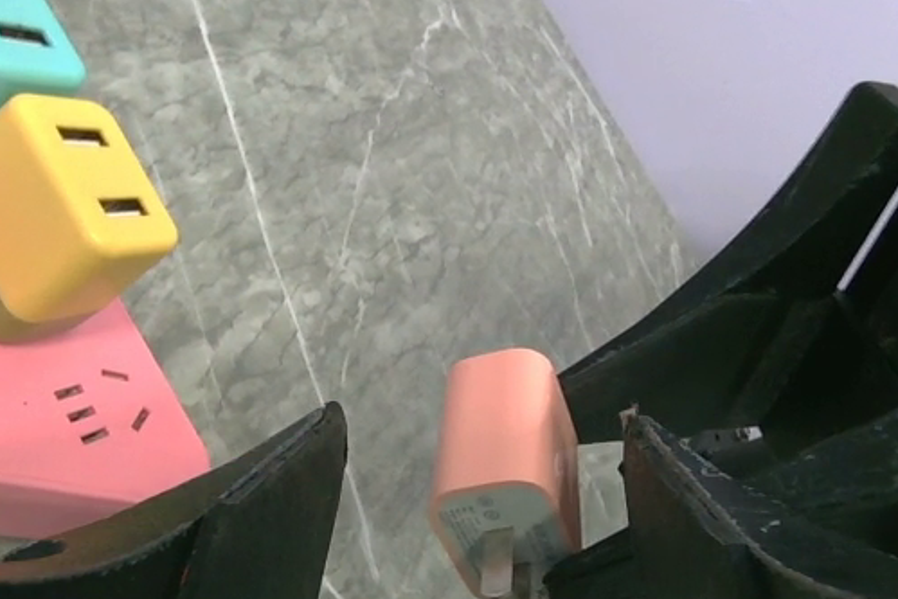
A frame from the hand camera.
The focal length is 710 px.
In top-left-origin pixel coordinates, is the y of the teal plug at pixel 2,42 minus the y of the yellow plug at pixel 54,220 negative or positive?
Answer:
negative
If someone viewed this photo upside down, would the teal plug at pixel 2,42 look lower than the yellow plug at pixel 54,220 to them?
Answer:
yes
